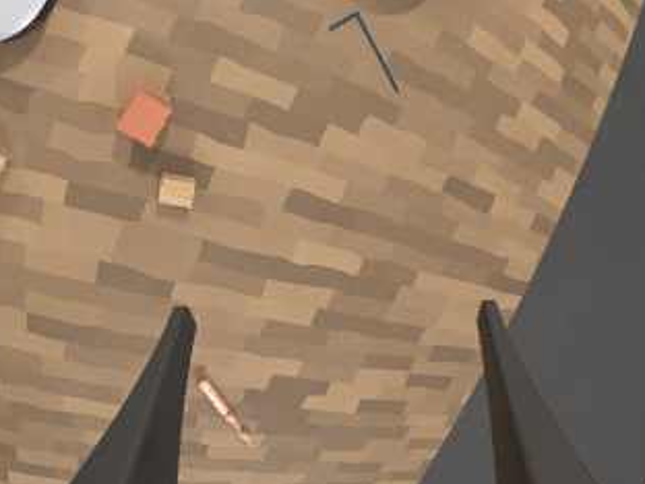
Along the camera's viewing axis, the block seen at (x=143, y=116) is 11.4 inches out.
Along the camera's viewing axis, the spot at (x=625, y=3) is 16.3 inches out.
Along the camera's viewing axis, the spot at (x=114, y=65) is 11.8 inches out.
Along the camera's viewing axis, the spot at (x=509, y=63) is 15.7 inches out.
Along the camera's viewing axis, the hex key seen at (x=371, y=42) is 13.8 inches out.
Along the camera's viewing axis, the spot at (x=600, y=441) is 86.7 inches out.
